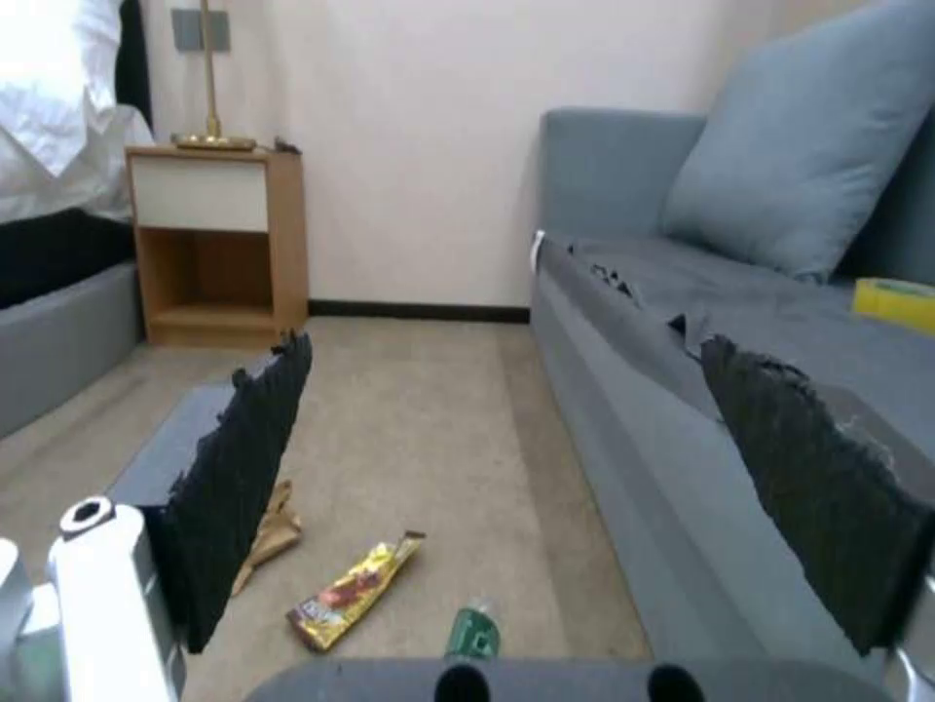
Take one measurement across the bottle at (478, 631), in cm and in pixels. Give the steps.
True span ≈ 6.0 cm
Edge pixels: (451, 629), (500, 633)
Span in the image = √((500 - 451)² + (633 - 629)²) = 49 px
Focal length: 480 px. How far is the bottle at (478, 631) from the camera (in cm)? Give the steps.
Distance from the camera = focal length · true span / span in the image = 480 · 6.0 / 49 = 58.8 cm
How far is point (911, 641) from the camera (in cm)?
7.2
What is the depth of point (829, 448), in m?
0.08
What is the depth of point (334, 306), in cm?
176.6
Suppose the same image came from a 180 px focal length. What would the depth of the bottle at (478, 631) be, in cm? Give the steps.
Distance from the camera = focal length · true span / span in the image = 180 · 6.0 / 49 = 22.0 cm
